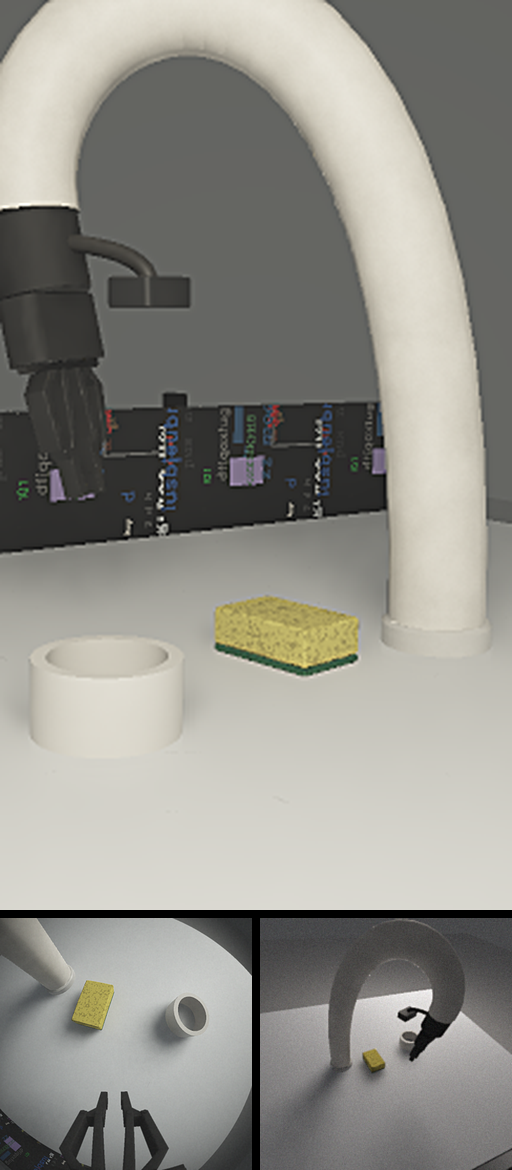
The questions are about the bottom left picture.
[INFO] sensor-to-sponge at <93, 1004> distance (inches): 8.9
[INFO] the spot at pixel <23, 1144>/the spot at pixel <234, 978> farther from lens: spot at pixel <234, 978>
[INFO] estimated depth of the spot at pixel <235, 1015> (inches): 11.2
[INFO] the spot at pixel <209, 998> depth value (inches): 11.0
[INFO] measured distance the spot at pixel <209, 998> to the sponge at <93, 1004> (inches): 12.6
